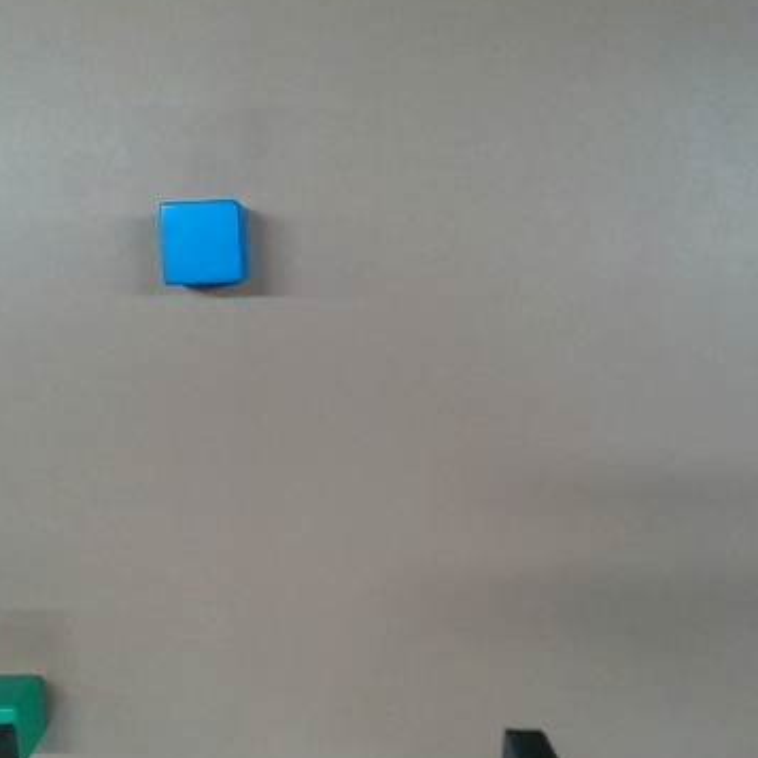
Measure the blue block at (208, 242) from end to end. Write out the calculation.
Actual size ≈ 5.1 cm
Edges: (162, 245), (245, 241)
Size in pixels = √((245 - 162)² + (245 - 241)²) = 83 px
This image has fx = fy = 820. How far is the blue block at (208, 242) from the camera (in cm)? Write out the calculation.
Distance from the camera = focal length · actual size / size in pixels = 820 · 5.1 / 83 = 50.4 cm
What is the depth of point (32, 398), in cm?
57.6
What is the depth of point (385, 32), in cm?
52.3
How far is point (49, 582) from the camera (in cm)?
60.4
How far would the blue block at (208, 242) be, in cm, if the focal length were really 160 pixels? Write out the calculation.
Distance from the camera = focal length · actual size / size in pixels = 160 · 5.1 / 83 = 9.8 cm
